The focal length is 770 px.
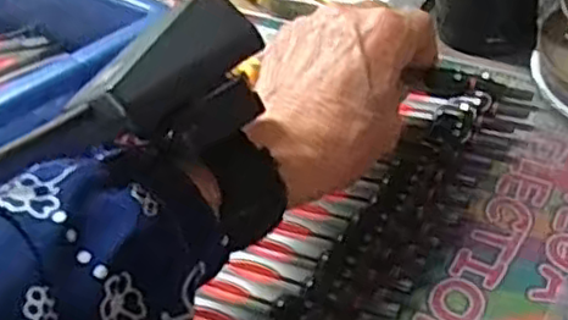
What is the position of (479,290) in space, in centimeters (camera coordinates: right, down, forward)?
(8.5, 5.6, 33.2)

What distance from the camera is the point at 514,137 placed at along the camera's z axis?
1.325 ft

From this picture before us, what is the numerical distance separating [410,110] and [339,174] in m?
0.130

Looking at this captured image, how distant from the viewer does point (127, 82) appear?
0.244 metres

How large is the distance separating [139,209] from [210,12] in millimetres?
76

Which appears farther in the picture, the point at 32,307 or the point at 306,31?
the point at 306,31

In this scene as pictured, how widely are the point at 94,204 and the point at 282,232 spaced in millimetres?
136

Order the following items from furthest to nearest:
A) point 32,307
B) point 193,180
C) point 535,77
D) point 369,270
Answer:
1. point 535,77
2. point 369,270
3. point 193,180
4. point 32,307

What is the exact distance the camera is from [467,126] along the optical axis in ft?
1.324

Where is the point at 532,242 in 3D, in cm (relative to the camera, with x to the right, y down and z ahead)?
(11.4, 3.8, 34.9)

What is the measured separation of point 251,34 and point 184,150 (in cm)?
5.1

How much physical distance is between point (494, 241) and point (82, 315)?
197 millimetres

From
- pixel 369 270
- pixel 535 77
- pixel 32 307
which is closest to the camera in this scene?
pixel 32 307

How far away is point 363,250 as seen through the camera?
340 millimetres

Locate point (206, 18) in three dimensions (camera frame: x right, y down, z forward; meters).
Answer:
(-0.027, -0.049, 0.270)

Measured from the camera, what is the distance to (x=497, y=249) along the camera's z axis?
34.8 cm

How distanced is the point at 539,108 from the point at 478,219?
9.5 cm

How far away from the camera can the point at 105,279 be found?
0.229m

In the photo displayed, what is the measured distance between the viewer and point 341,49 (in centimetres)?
32.0

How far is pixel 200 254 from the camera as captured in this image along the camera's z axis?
0.258m

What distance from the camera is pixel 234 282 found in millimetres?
342

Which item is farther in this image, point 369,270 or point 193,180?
point 369,270

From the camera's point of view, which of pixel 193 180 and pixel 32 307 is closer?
pixel 32 307
